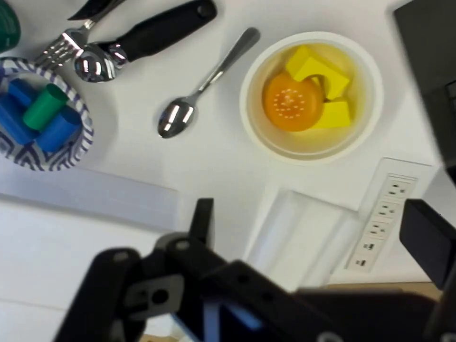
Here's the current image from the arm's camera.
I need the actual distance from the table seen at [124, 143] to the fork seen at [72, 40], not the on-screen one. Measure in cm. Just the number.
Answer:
14.4
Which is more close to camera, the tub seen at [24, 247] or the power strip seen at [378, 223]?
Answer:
tub
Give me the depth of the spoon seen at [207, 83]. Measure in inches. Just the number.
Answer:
17.0
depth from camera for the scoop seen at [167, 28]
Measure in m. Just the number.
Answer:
0.382
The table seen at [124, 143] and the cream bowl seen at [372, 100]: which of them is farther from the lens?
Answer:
table
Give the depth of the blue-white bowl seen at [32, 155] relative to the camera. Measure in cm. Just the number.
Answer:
46.7
